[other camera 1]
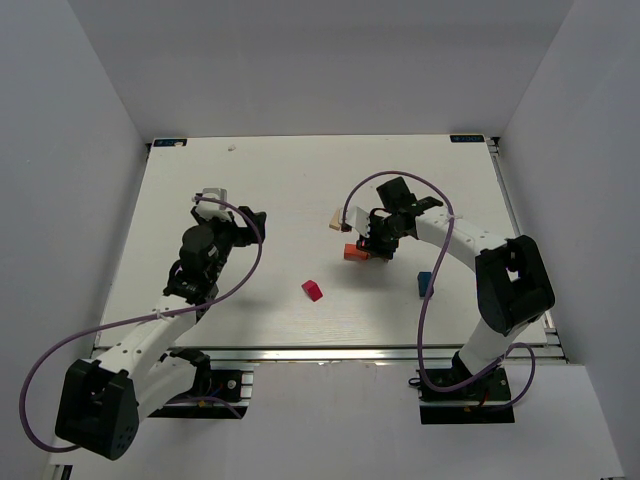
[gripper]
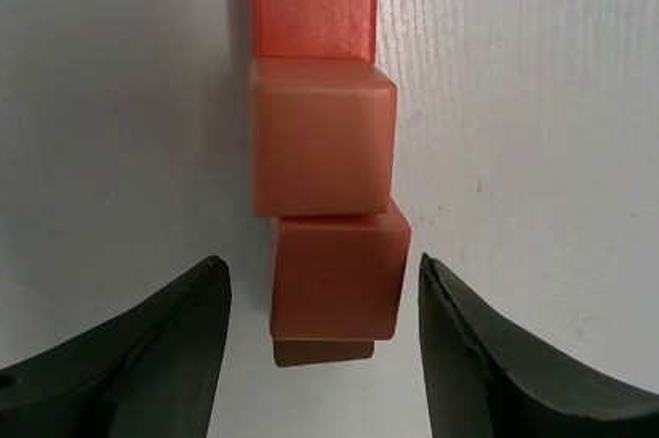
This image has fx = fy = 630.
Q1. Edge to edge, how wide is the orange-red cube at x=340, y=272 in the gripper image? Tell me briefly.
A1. It's about 29 mm across.

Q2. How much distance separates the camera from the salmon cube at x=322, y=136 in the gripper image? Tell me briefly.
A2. The camera is 129 mm from the salmon cube at x=322, y=136 in the gripper image.

